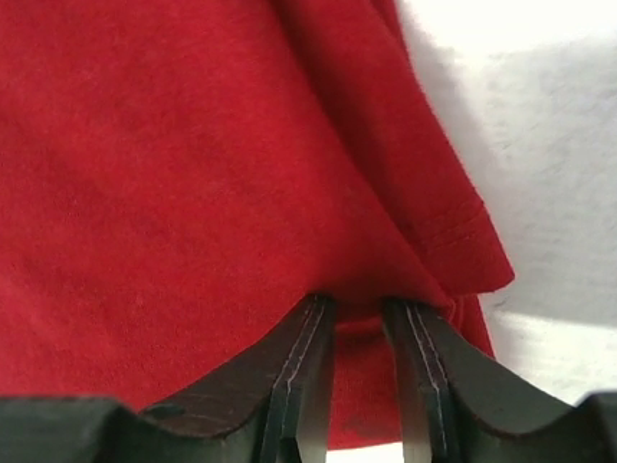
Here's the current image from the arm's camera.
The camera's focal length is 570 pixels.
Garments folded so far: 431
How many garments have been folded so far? So far, 431 garments have been folded.
Work out how far the shirt at 124,144 is from the camera's viewpoint. Give it in cm. 13.7
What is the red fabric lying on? A pale, glossy surface
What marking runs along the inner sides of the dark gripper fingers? Thin lengthwise ridges or lines
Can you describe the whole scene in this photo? A piece of red fabric, which looks like part of a garment, lies on a pale, glossy surface. Two dark gripper fingers reach in from the bottom edge, with their tips at a fold in the cloth. The fabric fills most of the view, and the pale surface shows mainly on the right.
